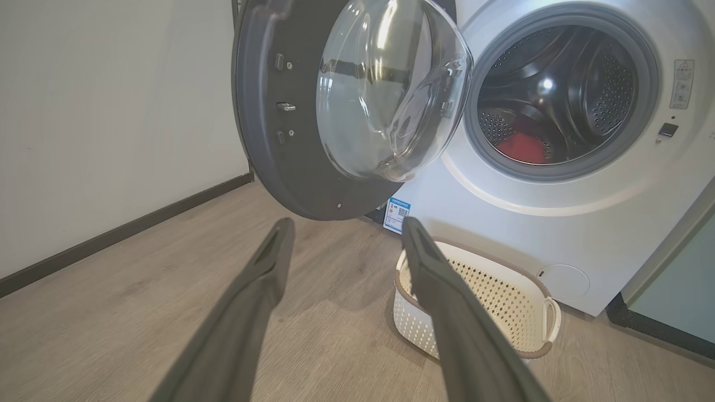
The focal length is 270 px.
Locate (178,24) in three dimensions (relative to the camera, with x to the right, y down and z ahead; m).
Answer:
(-0.500, -0.473, 0.749)

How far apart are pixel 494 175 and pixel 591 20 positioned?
1.134ft

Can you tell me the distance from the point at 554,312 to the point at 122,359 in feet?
2.82

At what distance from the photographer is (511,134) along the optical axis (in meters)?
0.62

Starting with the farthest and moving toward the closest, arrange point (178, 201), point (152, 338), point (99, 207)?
point (178, 201), point (99, 207), point (152, 338)

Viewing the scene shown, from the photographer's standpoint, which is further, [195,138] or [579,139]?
[195,138]

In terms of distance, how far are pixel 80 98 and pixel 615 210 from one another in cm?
125.1

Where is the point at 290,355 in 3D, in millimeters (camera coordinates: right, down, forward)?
(-137, 344, 570)

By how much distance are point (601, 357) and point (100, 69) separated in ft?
4.56

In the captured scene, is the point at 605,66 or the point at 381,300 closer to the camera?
the point at 605,66

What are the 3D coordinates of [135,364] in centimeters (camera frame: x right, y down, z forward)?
(-45.1, 35.2, 53.6)

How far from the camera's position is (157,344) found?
1.892 feet

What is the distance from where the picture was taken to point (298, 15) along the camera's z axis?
286 millimetres

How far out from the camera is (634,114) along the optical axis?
480 mm

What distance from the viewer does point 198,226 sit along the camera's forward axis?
933 millimetres

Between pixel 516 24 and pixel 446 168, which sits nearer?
pixel 516 24

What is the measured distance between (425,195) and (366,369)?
45.7 centimetres

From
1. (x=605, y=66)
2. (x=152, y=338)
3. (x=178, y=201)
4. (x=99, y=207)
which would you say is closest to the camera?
(x=605, y=66)

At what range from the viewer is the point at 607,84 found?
486 mm

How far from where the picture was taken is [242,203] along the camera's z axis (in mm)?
1070

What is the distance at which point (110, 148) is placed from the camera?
2.439ft

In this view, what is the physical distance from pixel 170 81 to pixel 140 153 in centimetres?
23.5

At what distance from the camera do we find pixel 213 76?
0.90 meters
